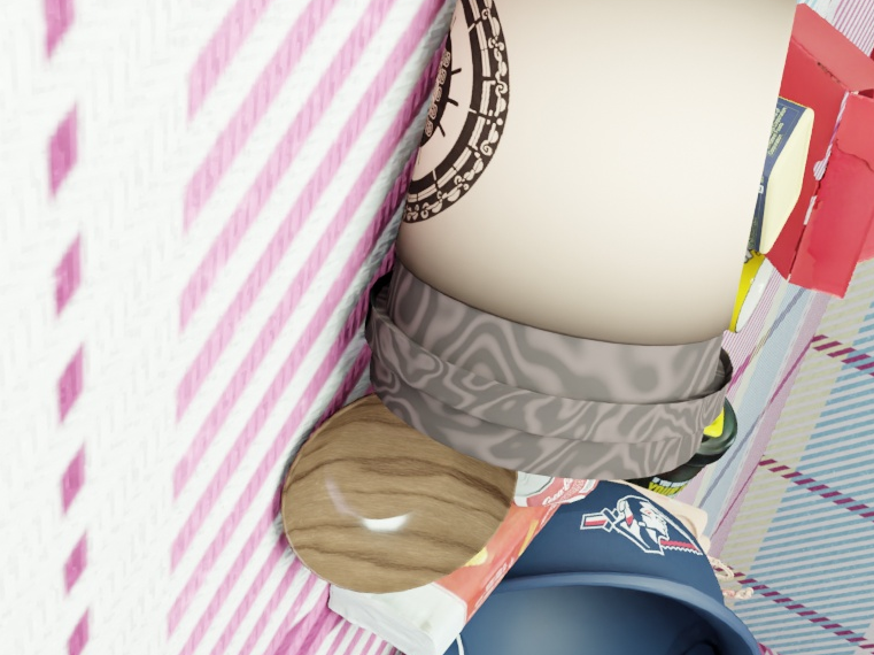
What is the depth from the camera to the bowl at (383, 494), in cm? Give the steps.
Opposite edges: (296, 452), (478, 553)
True size across the line of sight ≈ 10.6 cm
Size in the image = √((478 − 296)² + (553 − 452)²) = 208 px
Focal length ≈ 1050 px
Distance from the camera = focal length × true size ÷ size in the image = 1050 × 10.6 ÷ 208 = 53.5 cm
